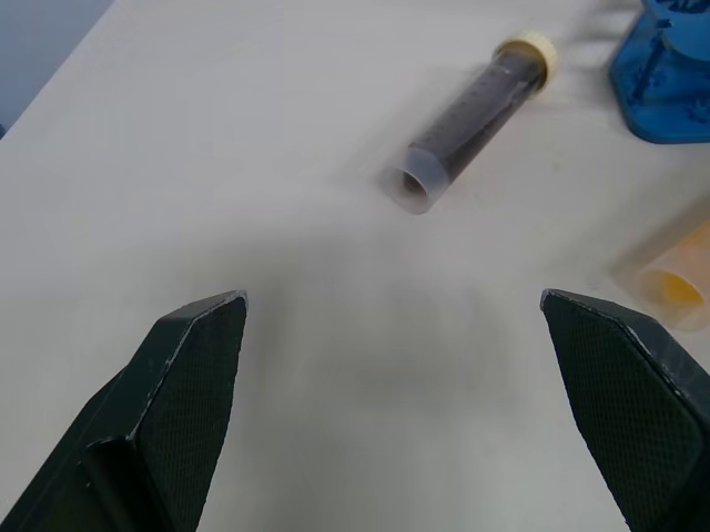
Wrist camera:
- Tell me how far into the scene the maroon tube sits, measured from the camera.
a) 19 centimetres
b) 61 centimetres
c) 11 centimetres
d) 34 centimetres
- a
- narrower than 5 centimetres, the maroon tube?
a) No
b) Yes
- b
